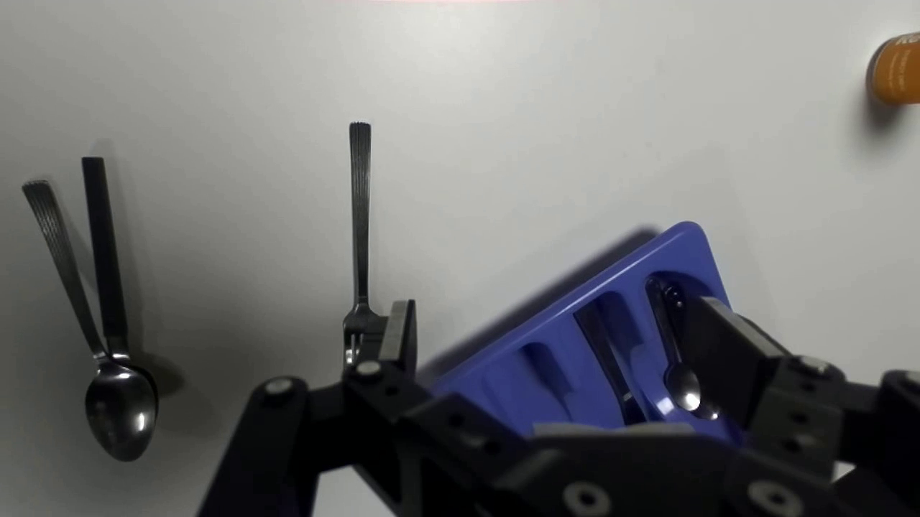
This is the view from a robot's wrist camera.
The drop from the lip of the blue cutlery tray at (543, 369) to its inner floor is 4.4 centimeters.
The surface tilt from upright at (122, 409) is 69°.
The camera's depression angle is 69°.
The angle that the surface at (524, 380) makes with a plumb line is 88°.
